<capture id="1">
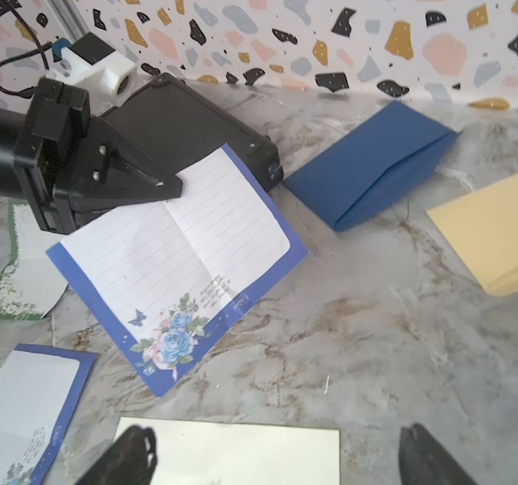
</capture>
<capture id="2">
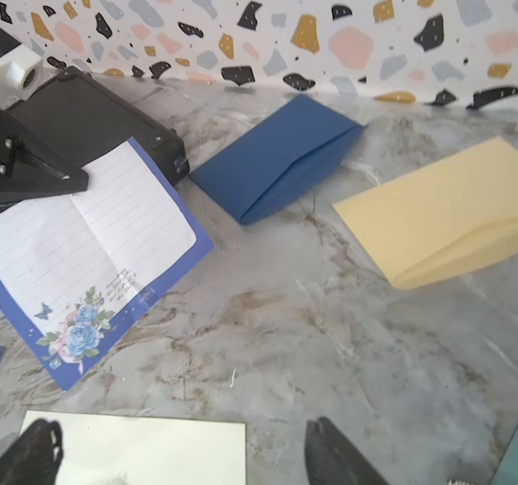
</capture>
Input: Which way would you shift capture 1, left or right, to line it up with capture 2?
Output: left
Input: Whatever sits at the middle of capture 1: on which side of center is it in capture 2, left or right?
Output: left
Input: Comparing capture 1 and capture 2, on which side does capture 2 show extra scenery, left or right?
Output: right
